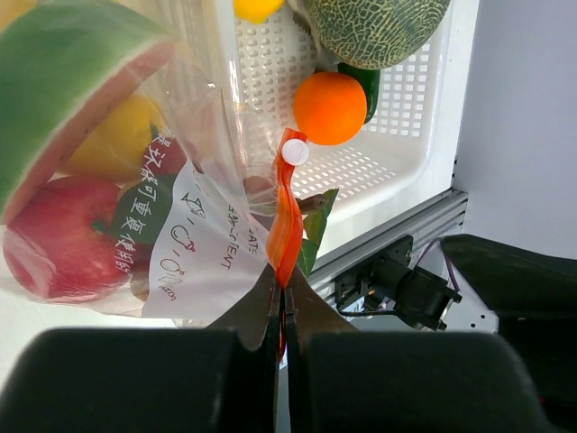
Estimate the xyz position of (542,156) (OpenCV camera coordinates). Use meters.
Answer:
(0.463, -0.116, 0.638)

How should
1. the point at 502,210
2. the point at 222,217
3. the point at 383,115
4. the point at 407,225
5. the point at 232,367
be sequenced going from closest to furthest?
the point at 232,367 < the point at 222,217 < the point at 383,115 < the point at 407,225 < the point at 502,210

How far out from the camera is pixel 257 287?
0.11m

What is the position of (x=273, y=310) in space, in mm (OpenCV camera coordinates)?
(-4, 23, 90)

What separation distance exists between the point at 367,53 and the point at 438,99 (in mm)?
141

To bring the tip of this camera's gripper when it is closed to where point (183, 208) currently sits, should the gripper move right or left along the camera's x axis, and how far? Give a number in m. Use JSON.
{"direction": "left", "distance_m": 0.048}

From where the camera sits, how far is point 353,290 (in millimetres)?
601

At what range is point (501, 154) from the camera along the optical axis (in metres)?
0.69

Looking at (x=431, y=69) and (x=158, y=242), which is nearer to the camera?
(x=158, y=242)

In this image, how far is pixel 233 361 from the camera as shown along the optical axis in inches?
1.55

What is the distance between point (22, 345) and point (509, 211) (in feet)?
2.67

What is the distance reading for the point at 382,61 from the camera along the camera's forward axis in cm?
29.9

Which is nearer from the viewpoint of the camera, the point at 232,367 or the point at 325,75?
the point at 232,367

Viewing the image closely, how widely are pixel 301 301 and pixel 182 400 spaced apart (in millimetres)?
67

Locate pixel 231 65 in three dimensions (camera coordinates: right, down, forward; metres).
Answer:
(-0.039, -0.104, 0.235)

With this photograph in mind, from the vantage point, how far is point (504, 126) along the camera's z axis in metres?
0.67

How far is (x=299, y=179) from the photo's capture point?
15.50 inches

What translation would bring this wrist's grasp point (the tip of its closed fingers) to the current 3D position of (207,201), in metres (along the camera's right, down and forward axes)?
(-0.037, -0.028, 0.017)

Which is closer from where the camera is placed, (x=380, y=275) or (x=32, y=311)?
(x=32, y=311)

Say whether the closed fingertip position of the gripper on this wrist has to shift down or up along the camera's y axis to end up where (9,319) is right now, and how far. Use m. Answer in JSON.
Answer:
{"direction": "down", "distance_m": 0.066}

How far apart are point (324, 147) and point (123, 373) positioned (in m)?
0.43

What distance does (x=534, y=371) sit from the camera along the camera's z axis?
0.17m

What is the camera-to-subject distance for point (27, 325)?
1.012 ft

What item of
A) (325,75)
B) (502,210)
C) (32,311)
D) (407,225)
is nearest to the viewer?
(32,311)

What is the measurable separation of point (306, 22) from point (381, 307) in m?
0.49

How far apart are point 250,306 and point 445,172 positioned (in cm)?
67.8

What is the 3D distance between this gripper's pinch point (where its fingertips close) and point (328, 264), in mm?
412
